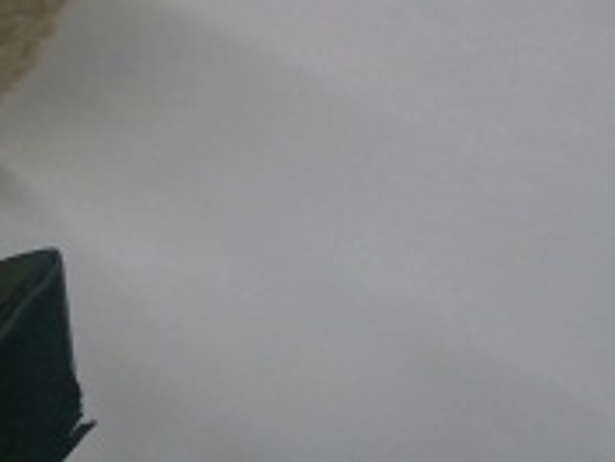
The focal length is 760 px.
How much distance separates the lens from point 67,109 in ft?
0.637

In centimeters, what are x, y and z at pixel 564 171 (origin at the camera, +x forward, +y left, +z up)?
(21.8, -7.4, 1.7)

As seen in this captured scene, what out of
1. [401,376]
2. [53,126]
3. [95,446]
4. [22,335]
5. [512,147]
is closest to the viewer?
[22,335]

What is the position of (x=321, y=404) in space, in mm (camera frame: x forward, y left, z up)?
(156, -3, -36)

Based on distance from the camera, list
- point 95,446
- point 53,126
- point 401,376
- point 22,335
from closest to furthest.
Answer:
1. point 22,335
2. point 95,446
3. point 401,376
4. point 53,126

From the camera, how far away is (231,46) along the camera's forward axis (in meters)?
0.224

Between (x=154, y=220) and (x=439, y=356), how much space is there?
72 mm

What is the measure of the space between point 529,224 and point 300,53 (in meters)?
0.084

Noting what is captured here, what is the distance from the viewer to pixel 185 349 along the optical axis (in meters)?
0.158

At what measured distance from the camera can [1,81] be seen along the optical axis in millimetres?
149

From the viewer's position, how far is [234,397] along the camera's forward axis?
153 millimetres

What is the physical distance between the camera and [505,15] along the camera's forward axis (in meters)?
0.265

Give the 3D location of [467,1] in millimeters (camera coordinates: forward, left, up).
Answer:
(265, -56, 81)

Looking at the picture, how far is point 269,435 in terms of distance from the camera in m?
0.149

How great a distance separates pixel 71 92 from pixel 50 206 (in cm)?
4.0

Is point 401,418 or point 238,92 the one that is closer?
point 401,418

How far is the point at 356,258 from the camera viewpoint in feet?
0.597

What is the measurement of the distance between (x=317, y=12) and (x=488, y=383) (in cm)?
13.4

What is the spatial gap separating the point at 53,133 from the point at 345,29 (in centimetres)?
9.9

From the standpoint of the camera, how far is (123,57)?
211mm

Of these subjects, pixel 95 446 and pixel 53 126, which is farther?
pixel 53 126

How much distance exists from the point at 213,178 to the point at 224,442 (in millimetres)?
69

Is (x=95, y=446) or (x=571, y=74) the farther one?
(x=571, y=74)
